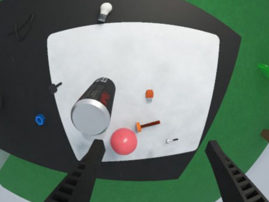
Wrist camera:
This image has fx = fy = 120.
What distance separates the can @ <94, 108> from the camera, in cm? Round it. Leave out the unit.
14

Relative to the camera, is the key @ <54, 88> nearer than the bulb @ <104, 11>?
No.

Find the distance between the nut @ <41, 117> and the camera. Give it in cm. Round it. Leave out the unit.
27

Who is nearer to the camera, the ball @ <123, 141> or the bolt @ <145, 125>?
ball

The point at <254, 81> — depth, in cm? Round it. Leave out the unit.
115

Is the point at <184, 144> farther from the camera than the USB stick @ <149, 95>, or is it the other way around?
point at <184, 144>

